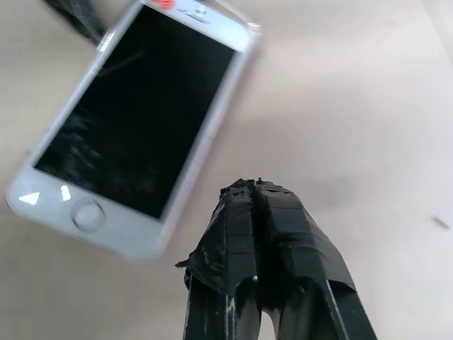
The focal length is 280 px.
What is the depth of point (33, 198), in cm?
10.4
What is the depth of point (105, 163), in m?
0.113
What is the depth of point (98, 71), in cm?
12.6
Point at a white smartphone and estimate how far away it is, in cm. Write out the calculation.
Location: (109, 176)
Edge pixels: (74, 93), (206, 151)
Span in pixels = √((206 - 74)² + (151 - 93)²) = 144 px
Real span ≈ 6.3 cm
Distance = focal length × real span / span in pixels = 280 × 6.3 / 144 = 12.2 cm
